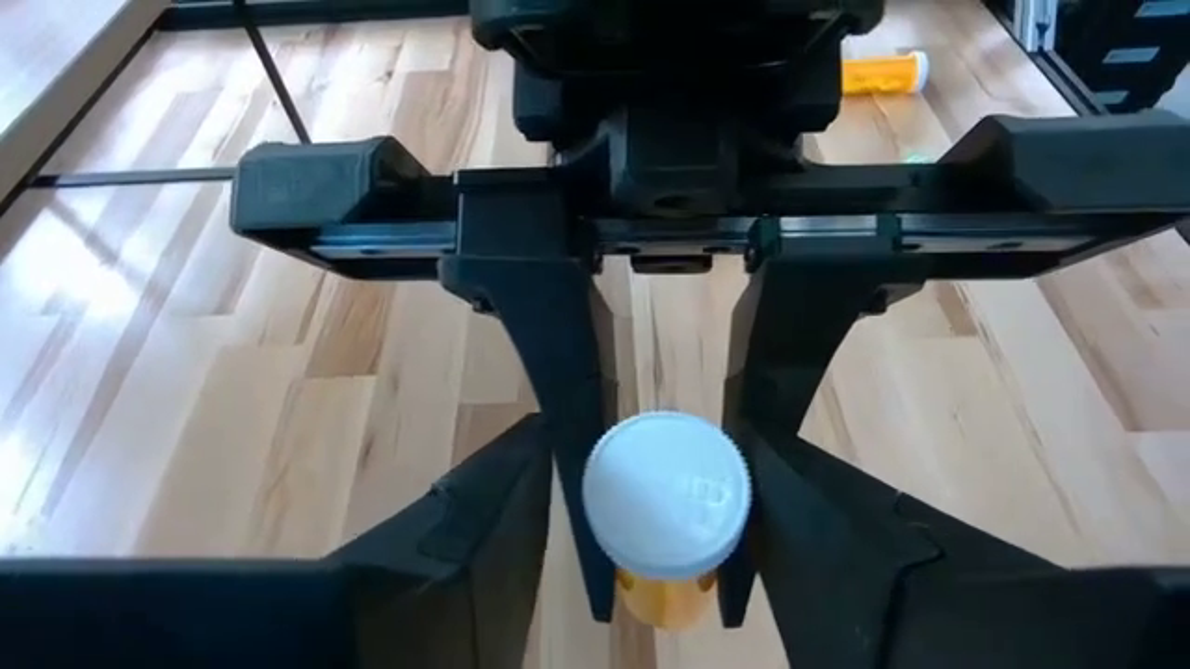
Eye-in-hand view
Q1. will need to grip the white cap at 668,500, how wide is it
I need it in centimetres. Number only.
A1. 2.3

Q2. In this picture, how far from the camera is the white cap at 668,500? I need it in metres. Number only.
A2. 0.083

